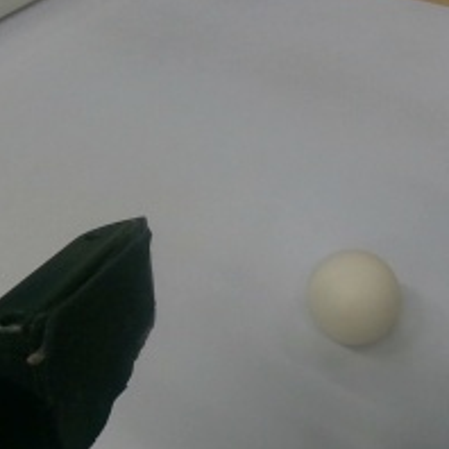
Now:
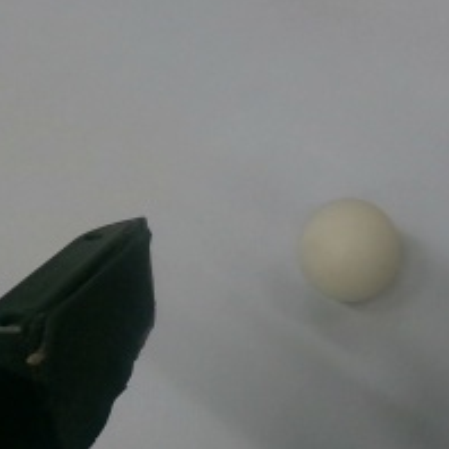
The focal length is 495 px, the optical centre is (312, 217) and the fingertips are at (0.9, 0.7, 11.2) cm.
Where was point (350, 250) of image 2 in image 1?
[358, 293]
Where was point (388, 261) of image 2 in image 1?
[391, 308]
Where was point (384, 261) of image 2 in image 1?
[387, 307]
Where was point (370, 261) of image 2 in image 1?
[375, 306]
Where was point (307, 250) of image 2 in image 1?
[314, 295]
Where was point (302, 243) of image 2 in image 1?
[309, 290]
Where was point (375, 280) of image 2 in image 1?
[378, 324]
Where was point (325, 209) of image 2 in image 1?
[331, 259]
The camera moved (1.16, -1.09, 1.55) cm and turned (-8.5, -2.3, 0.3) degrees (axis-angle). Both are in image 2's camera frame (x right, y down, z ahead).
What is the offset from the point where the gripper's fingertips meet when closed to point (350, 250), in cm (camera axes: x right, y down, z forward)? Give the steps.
Same point in image 1: (358, 293)
Lens distortion: small
With the camera's turn undone = (358, 293) rotated by (8.5, 2.3, -0.3) degrees = (378, 219)
Disparity in y = 219 − 250 = -31 px
Pixels from centre = 219 − 217 = 2 px
Depth = (focal length × move down − pixels from centre × move ahead) ÷ disparity = (495 × (-1.09) − 2 × 1.55) ÷ (-31) = (-539.55 − 3.1) ÷ (-31) = -542.65 ÷ (-31) = 17.5 cm
Right of the camera = (x − centre x) × depth ÷ focal length = (350 − 312) × 17.5 ÷ 495 = 1.3 cm
Down from the camera = (y − centre y) × depth ÷ focal length = (250 − 217) × 17.5 ÷ 495 = 1.2 cm
Offset = (right, down, depth) − fingertips = (1.3, 1.2, 17.5) − (0.9, 0.7, 11.2) = (0.4, 0.5, 6.3) cm
Would the fingertips close on that exact spot? no
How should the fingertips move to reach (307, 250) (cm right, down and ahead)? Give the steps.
Same point in image 1: (314, 295)
Lens distortion: small
With the camera's turn undone = (314, 295) rotated by (8.5, 2.3, -0.3) degrees = (334, 221)
Disparity in y = 221 − 250 = -29 px
Pixels from centre = 221 − 217 = 4 px
Depth = (focal length × move down − pixels from centre × move ahead) ÷ disparity = (495 × (-1.09) − 4 × 1.55) ÷ (-29) = (-539.55 − 6.2) ÷ (-29) = -545.75 ÷ (-29) = 18.8 cm
Right of the camera = (x − centre x) × depth ÷ focal length = (307 − 312) × 18.8 ÷ 495 = -0.2 cm
Down from the camera = (y − centre y) × depth ÷ focal length = (250 − 217) × 18.8 ÷ 495 = 1.3 cm
Offset = (right, down, depth) − fingertips = (-0.2, 1.3, 18.8) − (0.9, 0.7, 11.2) = (-1.1, 0.6, 7.6) cm
Would the fingertips close on that exact spot? no
